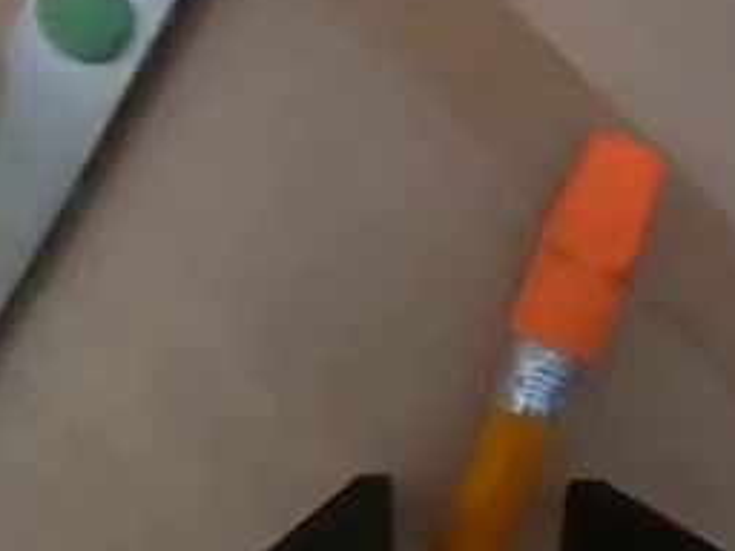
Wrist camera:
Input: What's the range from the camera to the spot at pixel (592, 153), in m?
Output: 0.109 meters
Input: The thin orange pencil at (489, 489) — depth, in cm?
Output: 10.6 centimeters
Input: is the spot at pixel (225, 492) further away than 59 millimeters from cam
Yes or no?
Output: yes
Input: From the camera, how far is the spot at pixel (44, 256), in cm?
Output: 11.7 centimeters
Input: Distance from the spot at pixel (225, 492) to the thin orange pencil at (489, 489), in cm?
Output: 3.3 centimeters
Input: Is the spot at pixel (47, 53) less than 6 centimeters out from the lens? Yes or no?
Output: no
